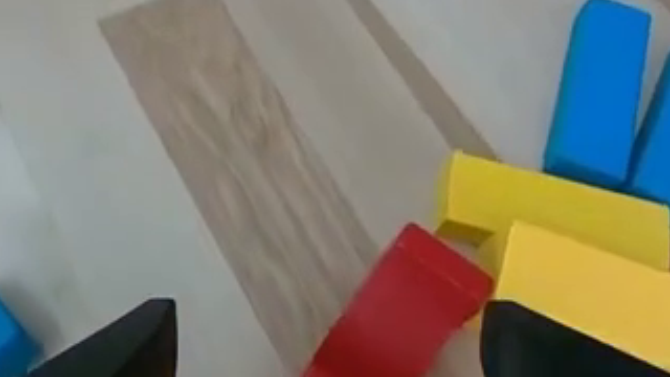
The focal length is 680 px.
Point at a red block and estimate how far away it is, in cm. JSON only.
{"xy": [426, 287], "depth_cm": 19.7}
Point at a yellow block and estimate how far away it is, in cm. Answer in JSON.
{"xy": [497, 193], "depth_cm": 21.8}
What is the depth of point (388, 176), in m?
0.234
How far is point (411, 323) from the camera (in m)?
0.202
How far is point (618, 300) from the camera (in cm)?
19.3
